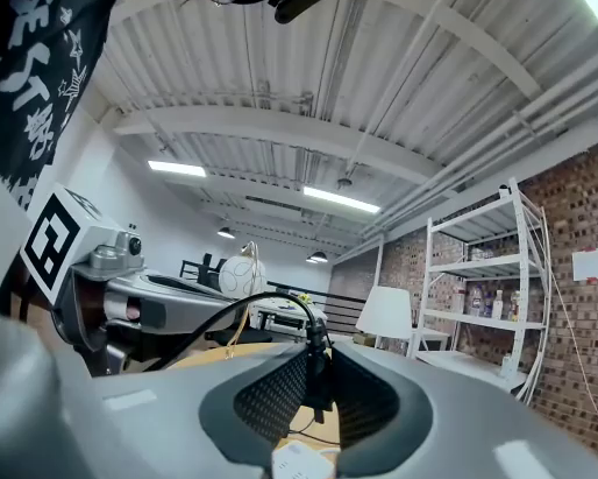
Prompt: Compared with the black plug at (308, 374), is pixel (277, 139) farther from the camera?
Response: yes

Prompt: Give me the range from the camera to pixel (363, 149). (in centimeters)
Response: 170.6 cm

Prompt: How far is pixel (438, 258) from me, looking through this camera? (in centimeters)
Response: 180.3 cm

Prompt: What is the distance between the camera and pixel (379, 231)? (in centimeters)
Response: 340.9 cm

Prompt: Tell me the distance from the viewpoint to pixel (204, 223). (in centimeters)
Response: 484.3 cm

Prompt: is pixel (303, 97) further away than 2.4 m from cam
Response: no

